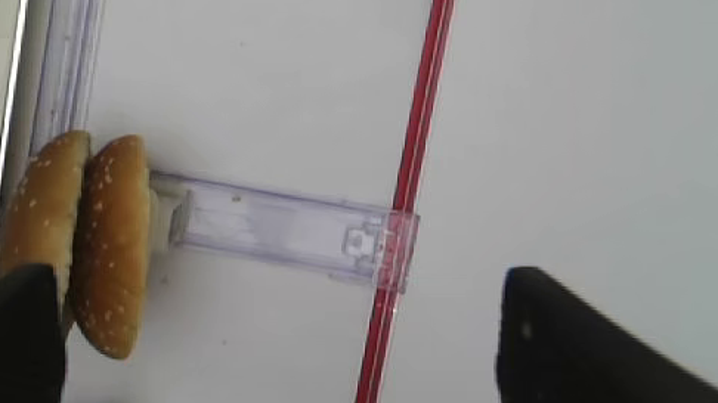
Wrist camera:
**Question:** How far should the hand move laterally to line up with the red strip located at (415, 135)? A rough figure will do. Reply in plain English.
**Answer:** My estimate is 7 cm right.

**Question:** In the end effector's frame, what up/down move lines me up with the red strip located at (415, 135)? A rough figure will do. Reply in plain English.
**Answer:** You'd move 6 cm down.

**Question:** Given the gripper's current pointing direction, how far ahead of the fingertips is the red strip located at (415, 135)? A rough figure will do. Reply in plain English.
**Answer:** 22 cm more.

